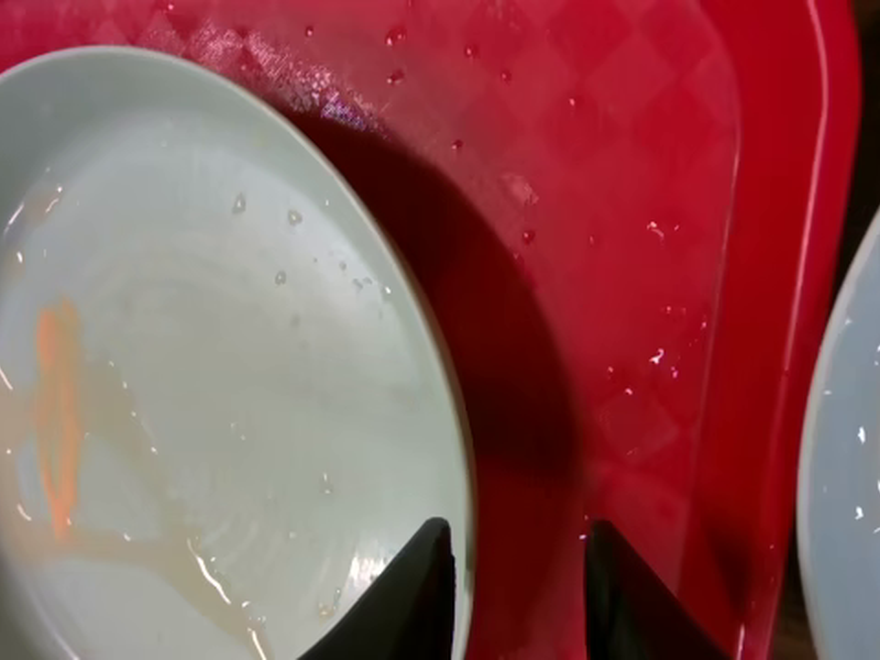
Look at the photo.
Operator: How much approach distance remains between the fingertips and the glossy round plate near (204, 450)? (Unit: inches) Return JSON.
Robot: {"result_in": 1.8}
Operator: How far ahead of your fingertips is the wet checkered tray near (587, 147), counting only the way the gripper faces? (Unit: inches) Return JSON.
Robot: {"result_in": 1.7}
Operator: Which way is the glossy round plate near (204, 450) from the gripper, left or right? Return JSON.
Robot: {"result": "left"}
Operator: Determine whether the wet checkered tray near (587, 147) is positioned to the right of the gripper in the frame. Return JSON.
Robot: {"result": true}
